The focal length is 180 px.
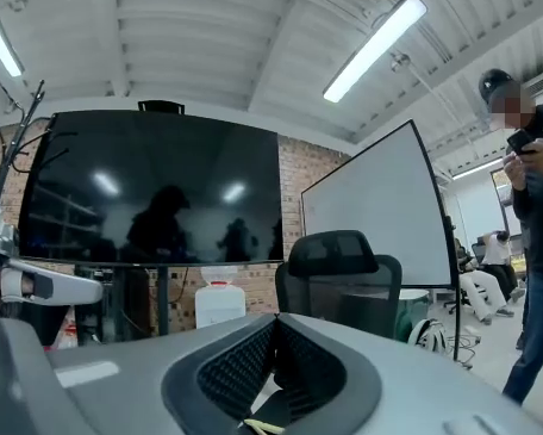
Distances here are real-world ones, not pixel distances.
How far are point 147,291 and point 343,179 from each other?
1568 mm

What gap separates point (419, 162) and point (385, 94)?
1667 mm

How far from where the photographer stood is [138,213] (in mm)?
570

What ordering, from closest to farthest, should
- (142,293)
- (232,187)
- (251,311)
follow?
(232,187) → (142,293) → (251,311)

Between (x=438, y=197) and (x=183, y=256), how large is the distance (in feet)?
3.55

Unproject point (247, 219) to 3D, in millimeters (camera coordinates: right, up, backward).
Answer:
(-100, -9, -730)

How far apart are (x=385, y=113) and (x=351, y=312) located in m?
2.46

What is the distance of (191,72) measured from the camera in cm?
143.8

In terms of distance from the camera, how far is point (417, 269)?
67.8 cm

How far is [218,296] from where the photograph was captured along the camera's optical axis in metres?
0.94

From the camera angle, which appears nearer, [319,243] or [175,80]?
[319,243]

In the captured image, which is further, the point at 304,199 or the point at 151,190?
the point at 304,199

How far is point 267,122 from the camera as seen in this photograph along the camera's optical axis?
6.117ft

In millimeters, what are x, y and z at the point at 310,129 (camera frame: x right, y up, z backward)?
(474, 1104, -2090)

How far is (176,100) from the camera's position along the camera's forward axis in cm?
163.0

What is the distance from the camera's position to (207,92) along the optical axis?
5.590ft

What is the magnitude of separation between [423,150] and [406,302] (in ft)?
3.87

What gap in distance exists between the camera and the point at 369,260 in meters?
0.55

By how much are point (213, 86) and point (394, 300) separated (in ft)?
7.49

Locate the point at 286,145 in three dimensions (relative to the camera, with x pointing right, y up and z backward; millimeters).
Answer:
(156, 769, -1854)

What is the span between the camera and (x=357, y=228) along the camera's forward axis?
1050mm

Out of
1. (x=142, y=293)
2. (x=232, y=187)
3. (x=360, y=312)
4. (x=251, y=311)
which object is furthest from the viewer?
(x=251, y=311)

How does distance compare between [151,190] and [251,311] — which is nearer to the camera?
[151,190]
